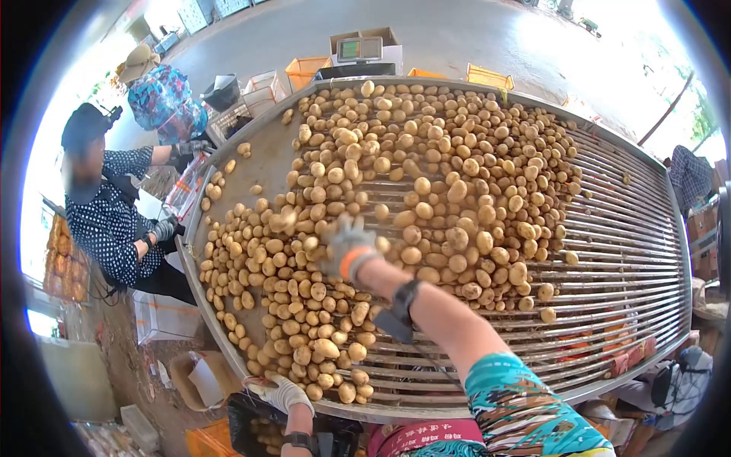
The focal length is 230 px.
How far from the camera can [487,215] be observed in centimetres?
49.1

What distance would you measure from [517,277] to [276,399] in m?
0.597

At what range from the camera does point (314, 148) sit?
661 millimetres

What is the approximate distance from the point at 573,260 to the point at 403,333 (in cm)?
51.2

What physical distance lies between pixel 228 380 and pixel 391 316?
120.7 cm

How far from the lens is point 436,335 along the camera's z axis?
30.4 cm

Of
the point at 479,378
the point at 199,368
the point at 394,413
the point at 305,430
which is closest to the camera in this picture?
the point at 479,378

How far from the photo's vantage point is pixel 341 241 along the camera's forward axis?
1.557 ft

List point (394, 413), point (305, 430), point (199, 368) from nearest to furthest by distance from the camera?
point (305, 430) < point (394, 413) < point (199, 368)

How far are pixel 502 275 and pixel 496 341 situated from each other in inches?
10.83

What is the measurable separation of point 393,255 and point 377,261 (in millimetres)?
117

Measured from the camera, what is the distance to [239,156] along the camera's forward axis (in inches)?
27.67

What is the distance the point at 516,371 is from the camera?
0.602ft

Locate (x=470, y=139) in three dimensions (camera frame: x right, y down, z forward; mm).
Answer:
(263, -295, 585)

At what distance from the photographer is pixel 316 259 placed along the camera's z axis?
0.516m

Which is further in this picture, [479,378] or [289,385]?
[289,385]

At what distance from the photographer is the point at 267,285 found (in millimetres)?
524

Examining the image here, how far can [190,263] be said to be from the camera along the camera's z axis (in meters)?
0.577

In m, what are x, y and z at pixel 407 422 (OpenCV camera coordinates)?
(0.062, 0.383, 0.386)

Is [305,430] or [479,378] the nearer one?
[479,378]

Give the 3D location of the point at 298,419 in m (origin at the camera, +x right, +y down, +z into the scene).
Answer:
(-0.155, 0.346, 0.339)

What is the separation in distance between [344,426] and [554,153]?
1.074 meters
